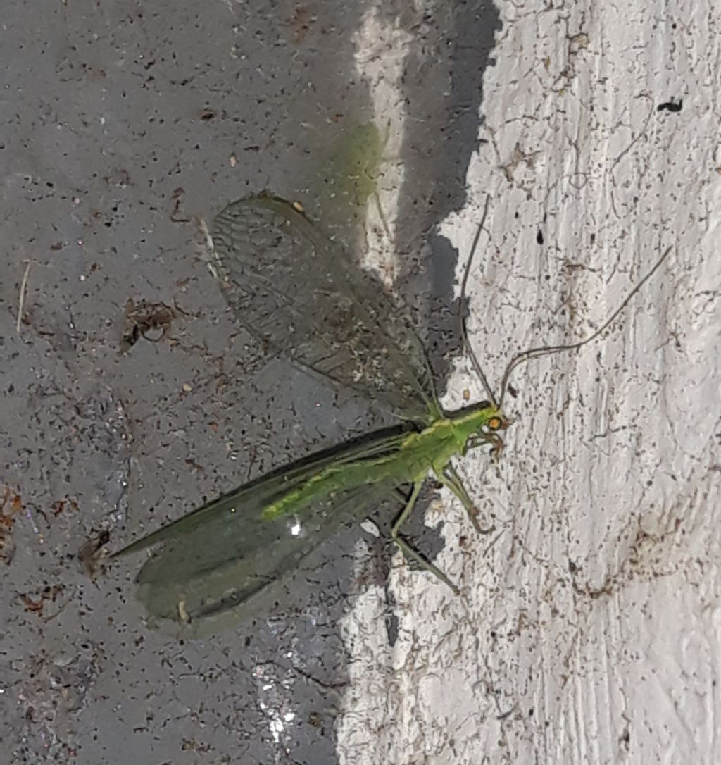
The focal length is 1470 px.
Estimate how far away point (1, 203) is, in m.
0.060
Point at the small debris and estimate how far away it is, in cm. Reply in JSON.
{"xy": [22, 296], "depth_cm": 6.1}
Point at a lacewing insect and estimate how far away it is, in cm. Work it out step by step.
Pixel: (338, 478)
Edge pixels: (212, 631), (479, 225)
Apparent size = √((479 − 212)² + (631 − 225)²) = 486 px
True size ≈ 2.0 cm
Depth = focal length × true size / apparent size = 1470 × 2.0 / 486 = 6.0 cm
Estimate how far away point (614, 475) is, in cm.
5.4
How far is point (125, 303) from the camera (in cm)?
6.1
